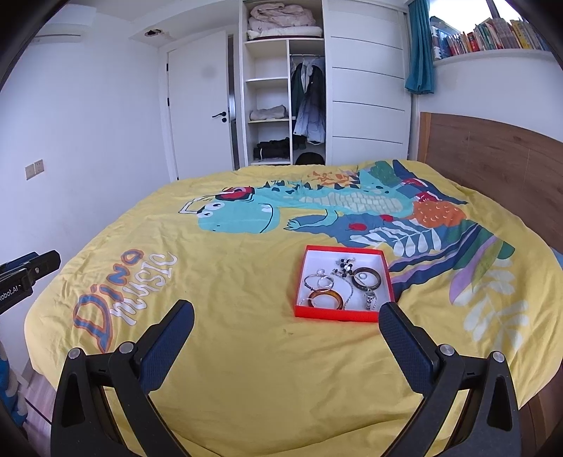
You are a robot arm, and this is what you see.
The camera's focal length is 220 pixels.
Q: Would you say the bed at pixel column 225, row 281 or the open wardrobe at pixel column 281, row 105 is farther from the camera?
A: The open wardrobe.
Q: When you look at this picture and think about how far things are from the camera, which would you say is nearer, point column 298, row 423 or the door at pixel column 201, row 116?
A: Point column 298, row 423.
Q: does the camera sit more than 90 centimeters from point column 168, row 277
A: No.
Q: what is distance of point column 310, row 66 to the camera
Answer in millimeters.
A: Roughly 1338 millimeters.
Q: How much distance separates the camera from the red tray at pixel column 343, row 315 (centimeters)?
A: Roughly 39.4 centimeters.
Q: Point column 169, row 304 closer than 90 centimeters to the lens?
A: Yes.
